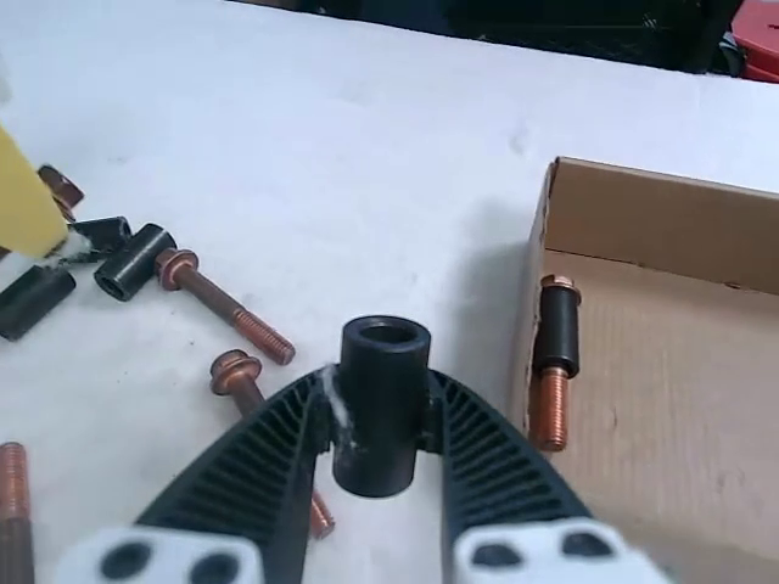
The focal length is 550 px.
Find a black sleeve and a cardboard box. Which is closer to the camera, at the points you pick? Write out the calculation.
Black sleeve: pixel (384, 354), depth ≈ 11.5 cm
Cardboard box: pixel (644, 219), depth ≈ 26.3 cm
Comparison: 11.5 < 26.3
Answer: black sleeve
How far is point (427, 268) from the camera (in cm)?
28.8
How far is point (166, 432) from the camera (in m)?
0.222
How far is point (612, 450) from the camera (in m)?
0.225
